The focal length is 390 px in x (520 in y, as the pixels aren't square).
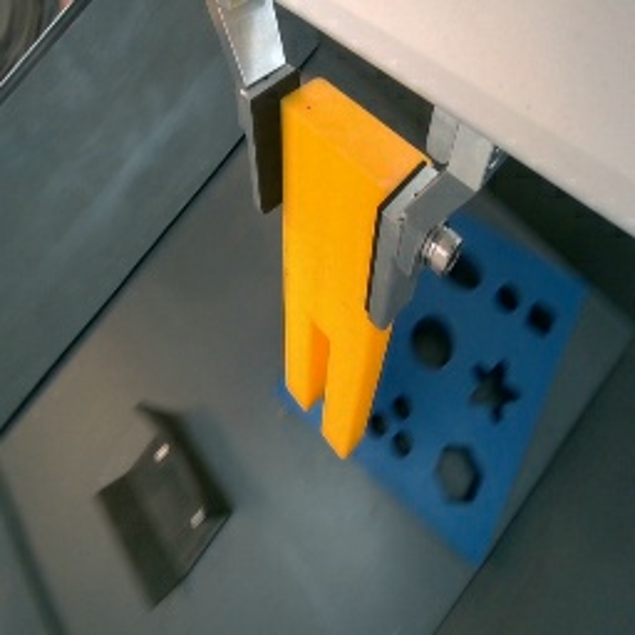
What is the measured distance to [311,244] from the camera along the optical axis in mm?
160

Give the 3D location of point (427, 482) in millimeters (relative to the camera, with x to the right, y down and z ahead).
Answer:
(111, 117, 363)

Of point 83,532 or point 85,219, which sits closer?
point 83,532

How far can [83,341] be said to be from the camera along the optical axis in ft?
1.751

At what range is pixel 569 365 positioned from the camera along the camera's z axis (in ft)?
1.330

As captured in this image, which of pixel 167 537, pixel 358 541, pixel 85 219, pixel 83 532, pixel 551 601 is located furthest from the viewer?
pixel 85 219

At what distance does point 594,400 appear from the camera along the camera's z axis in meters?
0.392

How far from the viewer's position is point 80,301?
521 millimetres

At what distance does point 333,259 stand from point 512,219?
15.15 inches

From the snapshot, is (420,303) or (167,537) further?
(167,537)

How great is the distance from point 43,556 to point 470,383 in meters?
0.527

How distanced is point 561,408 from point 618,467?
6.2 cm

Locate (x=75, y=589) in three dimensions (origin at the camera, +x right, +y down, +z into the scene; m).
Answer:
(-0.281, 0.244, 0.458)

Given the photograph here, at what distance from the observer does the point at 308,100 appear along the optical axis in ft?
0.458

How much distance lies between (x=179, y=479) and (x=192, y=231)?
0.813 ft

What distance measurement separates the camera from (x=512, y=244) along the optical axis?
1.302 ft

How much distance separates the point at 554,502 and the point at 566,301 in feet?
0.478

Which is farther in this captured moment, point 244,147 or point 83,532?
point 244,147

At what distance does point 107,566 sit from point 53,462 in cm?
13.3

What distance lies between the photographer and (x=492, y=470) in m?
0.355

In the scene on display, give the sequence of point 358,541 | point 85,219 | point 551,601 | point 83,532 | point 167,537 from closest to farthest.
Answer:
point 551,601 → point 358,541 → point 167,537 → point 83,532 → point 85,219

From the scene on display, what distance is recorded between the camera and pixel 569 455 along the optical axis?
1.242 feet

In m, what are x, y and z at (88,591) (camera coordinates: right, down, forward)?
(-0.264, 0.244, 0.455)
